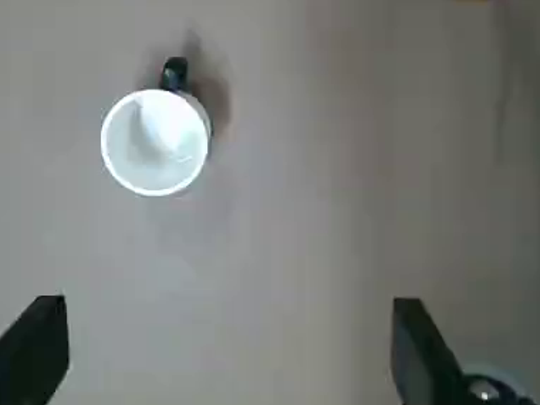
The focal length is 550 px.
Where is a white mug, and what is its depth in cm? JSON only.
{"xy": [157, 130], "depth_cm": 57.4}
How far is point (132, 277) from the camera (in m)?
0.60
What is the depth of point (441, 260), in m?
0.59
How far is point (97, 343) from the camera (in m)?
0.61
